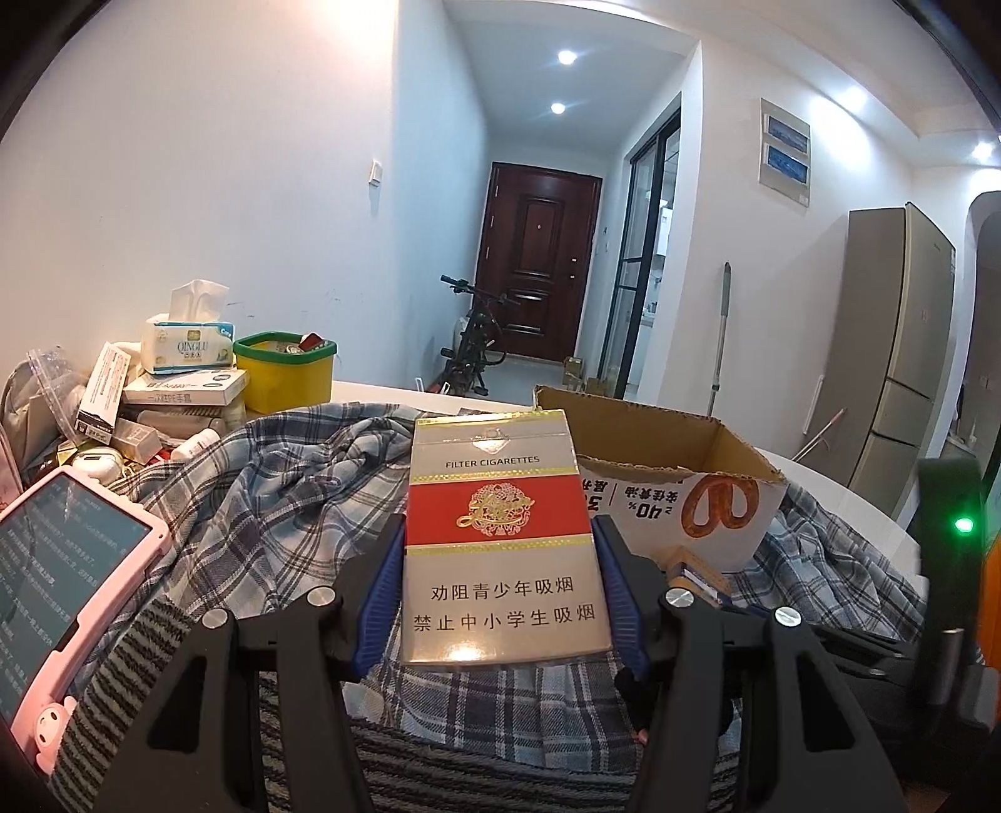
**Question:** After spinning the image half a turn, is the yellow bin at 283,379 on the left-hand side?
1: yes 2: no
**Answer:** 2

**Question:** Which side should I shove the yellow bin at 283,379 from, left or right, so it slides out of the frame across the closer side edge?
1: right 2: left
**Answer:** 1

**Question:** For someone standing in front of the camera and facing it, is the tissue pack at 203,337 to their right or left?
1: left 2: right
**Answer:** 2

